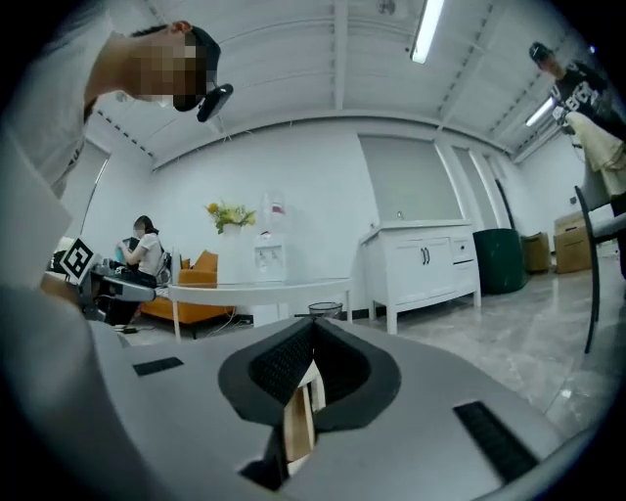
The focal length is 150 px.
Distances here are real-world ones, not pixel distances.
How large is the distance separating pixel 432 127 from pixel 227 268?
3.70 meters

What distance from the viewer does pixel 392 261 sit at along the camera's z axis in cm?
98.5

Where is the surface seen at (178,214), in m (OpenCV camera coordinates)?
(-2.070, -0.472, 1.761)

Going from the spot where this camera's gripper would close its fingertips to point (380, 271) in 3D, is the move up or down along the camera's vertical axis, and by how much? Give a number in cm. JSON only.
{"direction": "down", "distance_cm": 14.9}

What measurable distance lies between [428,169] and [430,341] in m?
2.40

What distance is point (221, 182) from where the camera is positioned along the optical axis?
1.81 m

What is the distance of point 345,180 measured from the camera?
167.9 cm

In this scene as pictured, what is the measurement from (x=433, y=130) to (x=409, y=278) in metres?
2.96

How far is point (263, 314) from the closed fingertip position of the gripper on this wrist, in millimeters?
1196

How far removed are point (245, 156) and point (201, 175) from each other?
0.81 meters

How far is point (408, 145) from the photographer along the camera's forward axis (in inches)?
77.22

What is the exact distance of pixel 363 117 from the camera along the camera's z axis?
1.94 metres

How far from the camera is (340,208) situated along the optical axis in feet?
5.26

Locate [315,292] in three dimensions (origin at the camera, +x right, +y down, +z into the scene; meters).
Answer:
(0.001, 0.087, 0.272)

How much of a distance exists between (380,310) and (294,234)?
1.19 metres

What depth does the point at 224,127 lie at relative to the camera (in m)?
1.84

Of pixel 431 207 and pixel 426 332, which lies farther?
pixel 431 207

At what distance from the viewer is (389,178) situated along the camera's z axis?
71.19 inches

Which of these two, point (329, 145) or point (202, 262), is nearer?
point (202, 262)

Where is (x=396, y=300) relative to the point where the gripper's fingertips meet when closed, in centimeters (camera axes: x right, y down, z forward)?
(57.7, 33.2, 82.2)

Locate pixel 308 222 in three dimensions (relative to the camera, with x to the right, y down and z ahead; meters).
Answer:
(-0.069, -0.253, 1.592)

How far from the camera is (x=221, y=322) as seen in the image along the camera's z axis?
52.97 inches

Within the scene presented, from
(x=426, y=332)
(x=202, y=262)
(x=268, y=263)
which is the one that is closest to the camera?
(x=426, y=332)

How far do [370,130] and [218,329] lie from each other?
3.32 m

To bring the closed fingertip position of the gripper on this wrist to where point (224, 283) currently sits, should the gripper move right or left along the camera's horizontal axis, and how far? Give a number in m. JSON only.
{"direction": "left", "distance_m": 0.328}

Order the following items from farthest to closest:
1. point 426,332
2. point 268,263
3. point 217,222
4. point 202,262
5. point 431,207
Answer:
point 431,207 > point 202,262 > point 268,263 > point 426,332 > point 217,222

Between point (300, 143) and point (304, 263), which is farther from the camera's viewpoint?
point (300, 143)
